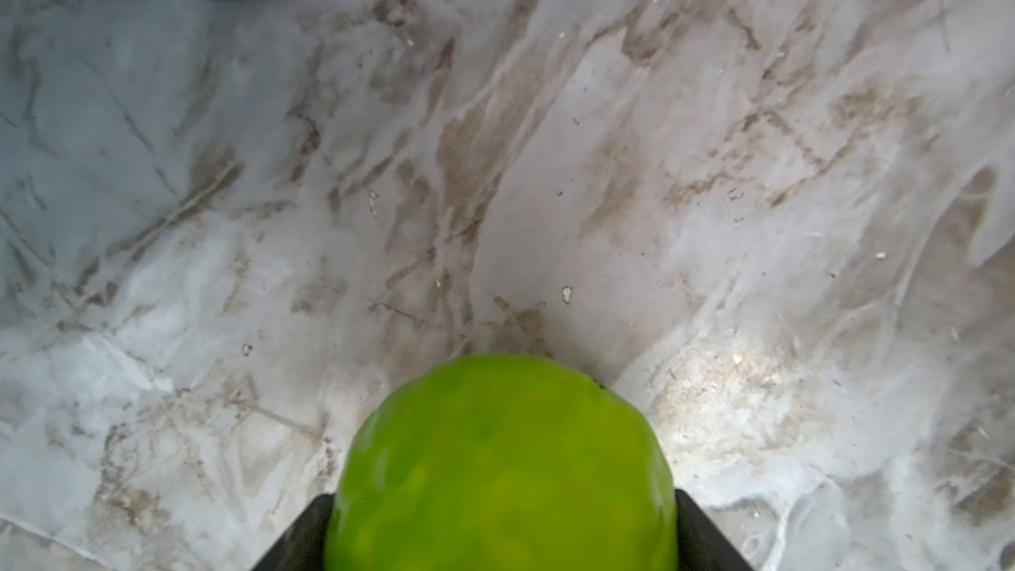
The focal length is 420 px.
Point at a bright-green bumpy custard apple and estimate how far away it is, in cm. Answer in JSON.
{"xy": [506, 512], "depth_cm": 6.5}
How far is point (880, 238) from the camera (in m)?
0.100
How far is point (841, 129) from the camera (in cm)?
9.6
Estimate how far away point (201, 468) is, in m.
0.148
